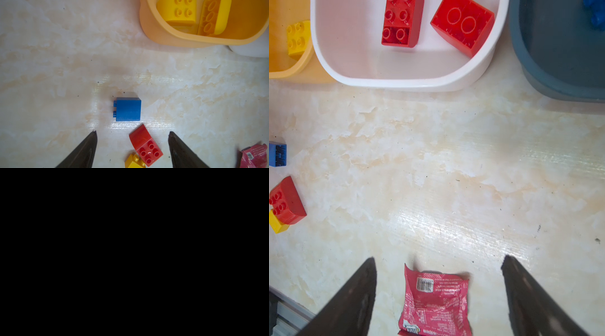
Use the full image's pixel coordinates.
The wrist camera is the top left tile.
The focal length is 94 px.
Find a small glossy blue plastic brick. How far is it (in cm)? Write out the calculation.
Position in the image: (127, 108)
Edge pixels: (116, 109), (141, 109)
Size in pixels = 141 - 116 = 25 px
Real size ≈ 3.8 cm
Distance = focal length × real size / size in pixels = 94 × 3.8 / 25 = 14.3 cm
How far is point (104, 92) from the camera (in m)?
0.153
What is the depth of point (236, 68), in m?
0.192
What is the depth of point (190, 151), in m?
0.067
